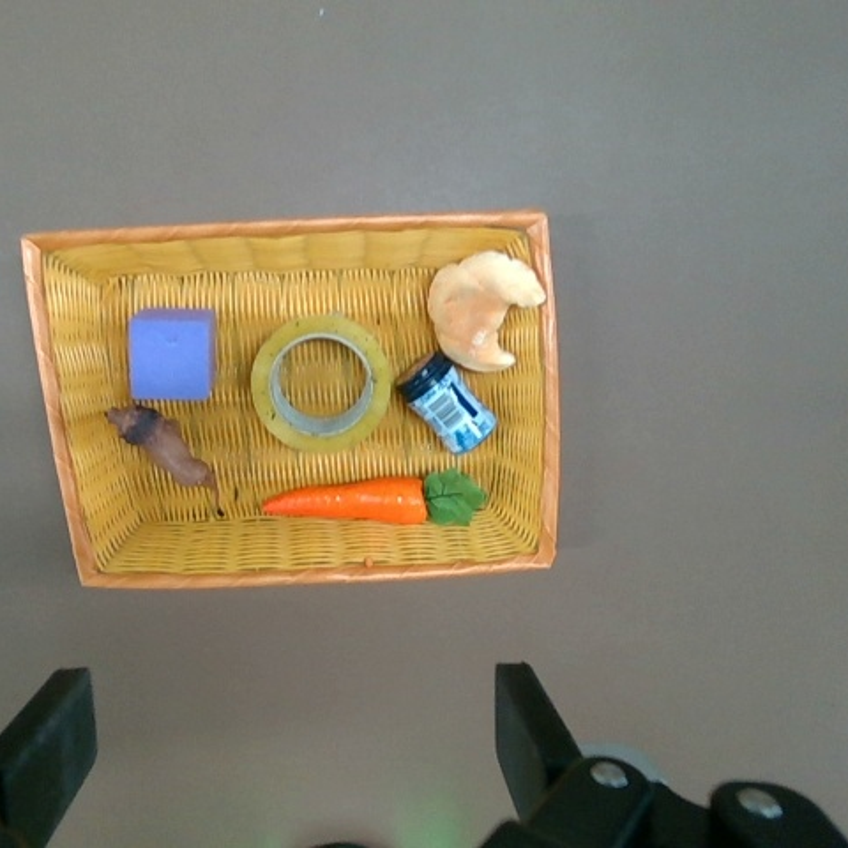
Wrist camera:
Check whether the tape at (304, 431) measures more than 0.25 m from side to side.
no
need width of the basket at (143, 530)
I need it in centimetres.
39.8 cm
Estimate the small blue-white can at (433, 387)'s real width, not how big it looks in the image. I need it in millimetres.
43 mm
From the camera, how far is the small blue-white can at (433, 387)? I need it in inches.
21.9 in
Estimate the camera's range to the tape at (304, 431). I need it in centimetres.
56.2 cm
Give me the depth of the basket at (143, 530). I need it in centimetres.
60.4 cm
